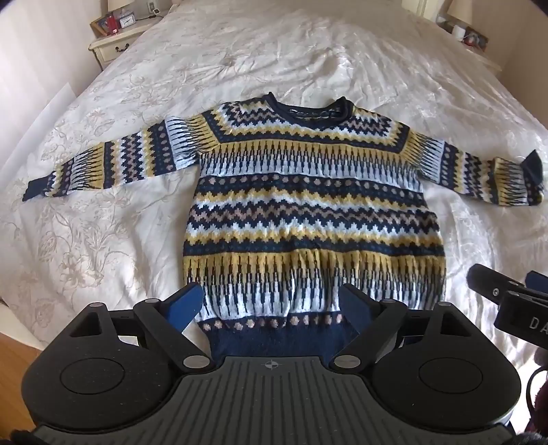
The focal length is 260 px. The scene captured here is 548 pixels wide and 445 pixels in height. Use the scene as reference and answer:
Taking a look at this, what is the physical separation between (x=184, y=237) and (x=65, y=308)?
0.236 metres

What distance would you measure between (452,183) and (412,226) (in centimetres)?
15.6

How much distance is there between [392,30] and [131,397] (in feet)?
4.377

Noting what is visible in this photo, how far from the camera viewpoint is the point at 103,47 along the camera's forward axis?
105.1cm

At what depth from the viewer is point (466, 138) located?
0.410 meters

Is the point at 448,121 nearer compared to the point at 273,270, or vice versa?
the point at 273,270

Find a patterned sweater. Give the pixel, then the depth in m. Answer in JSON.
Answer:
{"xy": [308, 205], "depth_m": 0.357}

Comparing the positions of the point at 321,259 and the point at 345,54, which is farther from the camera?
the point at 345,54

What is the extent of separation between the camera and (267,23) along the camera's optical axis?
0.737 metres

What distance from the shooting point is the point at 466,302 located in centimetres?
29.4

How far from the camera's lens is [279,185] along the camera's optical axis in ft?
1.237

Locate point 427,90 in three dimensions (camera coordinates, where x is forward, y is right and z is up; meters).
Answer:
(0.532, 0.433, 0.385)

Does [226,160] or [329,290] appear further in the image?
[226,160]

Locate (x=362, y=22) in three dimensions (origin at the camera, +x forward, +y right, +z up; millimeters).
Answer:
(800, 406, 924)

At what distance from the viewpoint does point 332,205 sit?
0.365 metres

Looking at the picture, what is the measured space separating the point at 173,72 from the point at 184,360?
2.351ft

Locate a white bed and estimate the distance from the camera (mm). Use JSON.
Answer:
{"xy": [137, 86], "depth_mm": 530}

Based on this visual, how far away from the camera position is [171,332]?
0.243 feet

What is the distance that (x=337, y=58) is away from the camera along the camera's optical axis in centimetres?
57.4
